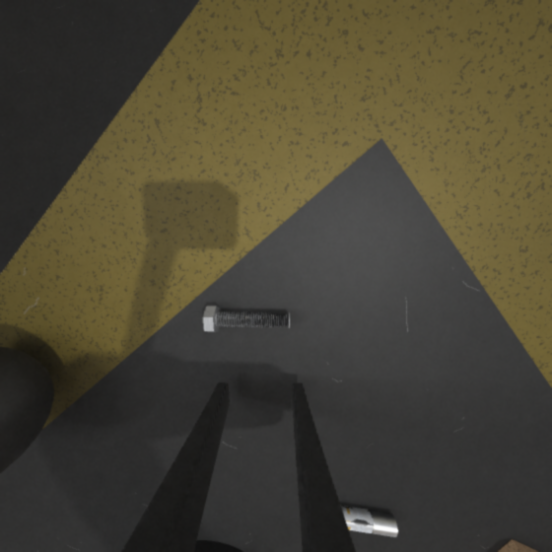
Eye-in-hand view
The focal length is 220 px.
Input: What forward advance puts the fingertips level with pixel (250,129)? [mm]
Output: About 8 mm
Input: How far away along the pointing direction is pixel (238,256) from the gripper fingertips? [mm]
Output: About 8 mm
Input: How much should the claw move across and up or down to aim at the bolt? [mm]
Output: 9 mm to the left, then 45 mm up
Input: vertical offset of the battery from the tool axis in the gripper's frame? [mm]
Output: 91 mm down
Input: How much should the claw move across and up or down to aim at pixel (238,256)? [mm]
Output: 11 mm to the left, then 75 mm up
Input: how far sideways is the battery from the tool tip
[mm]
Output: 68 mm to the right
